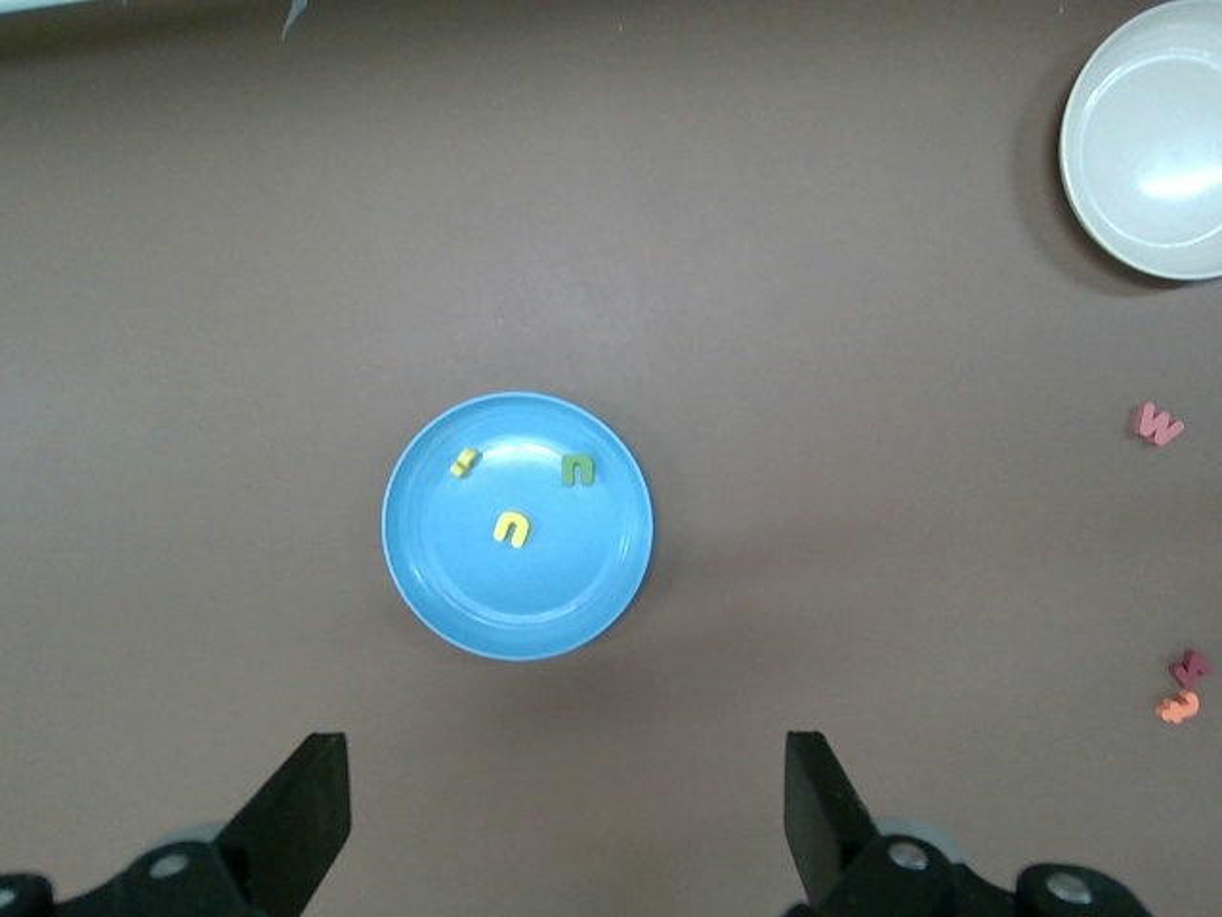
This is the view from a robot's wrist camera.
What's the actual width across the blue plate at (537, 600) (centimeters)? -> ~19.7 centimeters
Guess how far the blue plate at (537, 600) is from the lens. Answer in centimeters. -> ~56.1 centimeters
